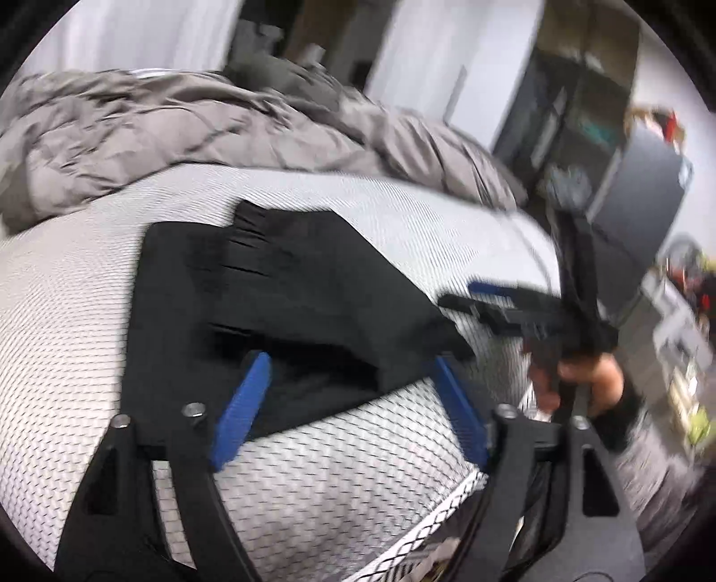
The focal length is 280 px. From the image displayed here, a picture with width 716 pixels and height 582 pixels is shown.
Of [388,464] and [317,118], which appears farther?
[317,118]

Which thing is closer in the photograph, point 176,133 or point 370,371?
point 370,371

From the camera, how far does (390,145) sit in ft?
2.216

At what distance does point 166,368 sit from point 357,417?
0.162m

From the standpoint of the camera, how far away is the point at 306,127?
65.5 cm

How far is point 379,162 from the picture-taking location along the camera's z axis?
0.724m

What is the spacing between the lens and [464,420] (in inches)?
3.09

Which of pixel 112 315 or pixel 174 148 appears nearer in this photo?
pixel 112 315

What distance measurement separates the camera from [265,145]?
0.609m

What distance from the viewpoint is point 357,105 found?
28.89 inches

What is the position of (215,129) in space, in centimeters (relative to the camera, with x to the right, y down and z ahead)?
(-33.7, -39.8, 55.5)

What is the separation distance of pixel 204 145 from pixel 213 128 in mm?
66

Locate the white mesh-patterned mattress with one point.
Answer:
(67, 291)

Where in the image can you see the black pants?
(286, 305)

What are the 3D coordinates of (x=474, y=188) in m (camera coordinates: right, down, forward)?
(0.390, -0.305, 0.756)

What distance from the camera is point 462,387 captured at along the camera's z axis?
0.292ft

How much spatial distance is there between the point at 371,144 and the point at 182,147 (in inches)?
19.82

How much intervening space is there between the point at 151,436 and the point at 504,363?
0.333 metres

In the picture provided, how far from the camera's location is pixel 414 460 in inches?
7.10
